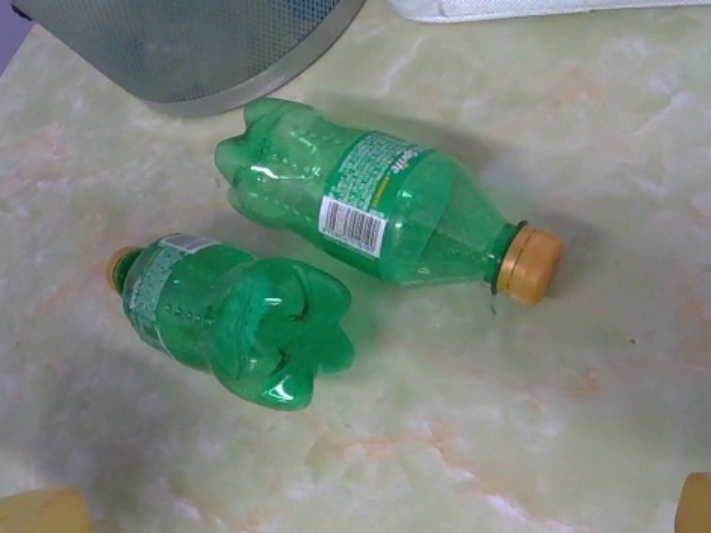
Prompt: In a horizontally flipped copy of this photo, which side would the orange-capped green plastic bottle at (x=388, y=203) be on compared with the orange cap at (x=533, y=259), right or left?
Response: right

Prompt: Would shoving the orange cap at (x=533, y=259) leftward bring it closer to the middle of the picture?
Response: yes

